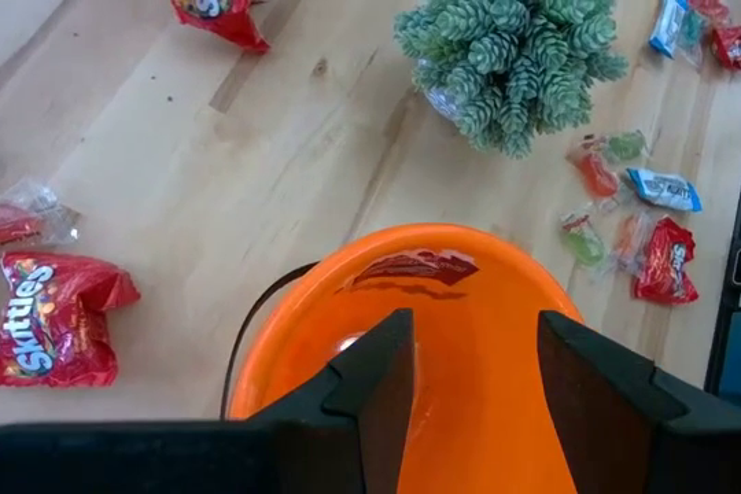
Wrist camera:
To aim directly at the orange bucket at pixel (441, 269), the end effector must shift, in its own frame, down.
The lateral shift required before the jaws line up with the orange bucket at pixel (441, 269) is 1 centimetre left.
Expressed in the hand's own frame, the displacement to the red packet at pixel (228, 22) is 14 centimetres left, 10 centimetres up and 22 centimetres forward.
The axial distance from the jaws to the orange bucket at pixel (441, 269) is 12 centimetres.
